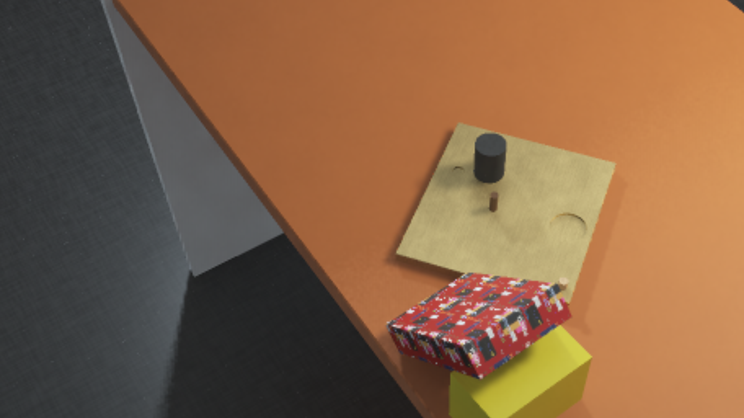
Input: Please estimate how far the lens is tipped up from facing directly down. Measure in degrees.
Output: 40°
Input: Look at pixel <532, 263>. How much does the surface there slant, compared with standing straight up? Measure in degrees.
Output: 90°
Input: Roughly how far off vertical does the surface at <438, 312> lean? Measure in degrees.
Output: 47°
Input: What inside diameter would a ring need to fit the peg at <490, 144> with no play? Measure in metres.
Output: 0.03 metres
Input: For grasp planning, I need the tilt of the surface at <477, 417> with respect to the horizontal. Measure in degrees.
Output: 90°
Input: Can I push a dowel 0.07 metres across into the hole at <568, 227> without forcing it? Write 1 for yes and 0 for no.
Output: 0
